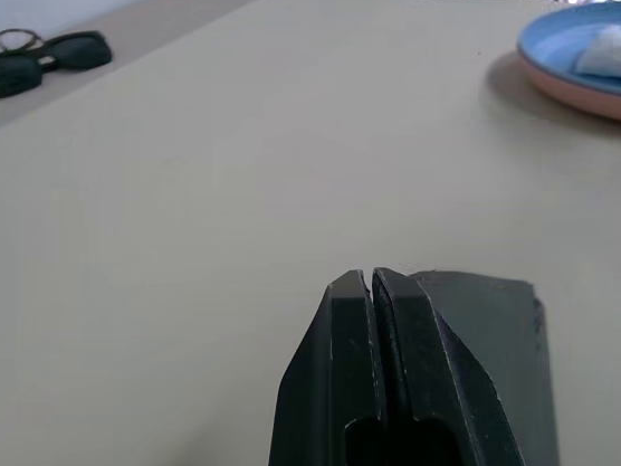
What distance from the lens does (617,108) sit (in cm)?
26.4

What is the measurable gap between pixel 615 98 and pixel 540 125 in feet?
0.14

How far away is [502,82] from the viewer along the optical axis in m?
0.33

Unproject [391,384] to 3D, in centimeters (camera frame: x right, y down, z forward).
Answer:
(1.2, 2.2, 6.3)

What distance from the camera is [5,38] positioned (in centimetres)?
54.8

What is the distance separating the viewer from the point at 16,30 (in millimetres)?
555

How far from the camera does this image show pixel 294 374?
0.07 meters

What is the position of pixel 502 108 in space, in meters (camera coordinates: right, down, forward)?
(0.132, -0.086, 0.301)

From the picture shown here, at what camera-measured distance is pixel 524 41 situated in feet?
1.09

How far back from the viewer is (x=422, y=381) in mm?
61

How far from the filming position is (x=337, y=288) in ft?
0.27

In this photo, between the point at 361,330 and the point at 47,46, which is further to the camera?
the point at 47,46

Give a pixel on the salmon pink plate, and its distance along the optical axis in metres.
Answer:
[618,102], 0.261 metres

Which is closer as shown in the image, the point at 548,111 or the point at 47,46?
the point at 548,111

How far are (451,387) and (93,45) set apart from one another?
21.69 inches

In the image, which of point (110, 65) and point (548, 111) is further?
point (110, 65)

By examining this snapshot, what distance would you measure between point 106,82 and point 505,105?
1.216ft
